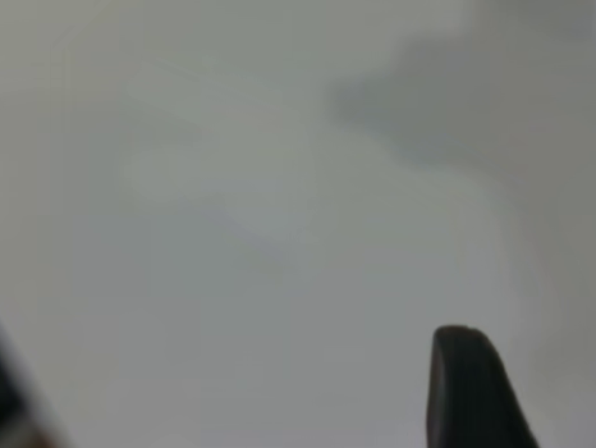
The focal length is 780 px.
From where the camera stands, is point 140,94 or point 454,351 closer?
point 454,351

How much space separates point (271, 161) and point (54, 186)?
0.13 m

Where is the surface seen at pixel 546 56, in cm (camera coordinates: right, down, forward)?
(11.0, -7.4, 34.8)

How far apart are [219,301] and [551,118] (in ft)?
0.66

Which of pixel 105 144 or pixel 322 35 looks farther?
pixel 105 144

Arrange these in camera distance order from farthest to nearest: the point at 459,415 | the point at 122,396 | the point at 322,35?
1. the point at 122,396
2. the point at 322,35
3. the point at 459,415

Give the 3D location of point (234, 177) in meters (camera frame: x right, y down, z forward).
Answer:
(-0.033, -0.025, 0.411)

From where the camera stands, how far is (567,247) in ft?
1.22

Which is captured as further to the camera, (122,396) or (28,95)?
(122,396)

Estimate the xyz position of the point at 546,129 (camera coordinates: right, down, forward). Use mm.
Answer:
(113, -43, 357)

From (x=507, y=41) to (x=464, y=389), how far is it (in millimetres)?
276

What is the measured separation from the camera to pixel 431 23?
357mm

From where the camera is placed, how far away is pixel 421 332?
0.41m

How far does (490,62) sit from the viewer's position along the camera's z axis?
0.35 metres

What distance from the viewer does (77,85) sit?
0.42 m

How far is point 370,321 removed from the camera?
41.5cm

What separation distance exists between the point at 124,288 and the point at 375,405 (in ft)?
0.52

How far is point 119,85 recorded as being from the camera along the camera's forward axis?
1.358 ft

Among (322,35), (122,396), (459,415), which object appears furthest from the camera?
(122,396)

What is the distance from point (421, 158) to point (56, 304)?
0.790 ft

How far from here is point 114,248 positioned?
0.45 m

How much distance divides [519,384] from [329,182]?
0.460 ft

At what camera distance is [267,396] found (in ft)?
1.48
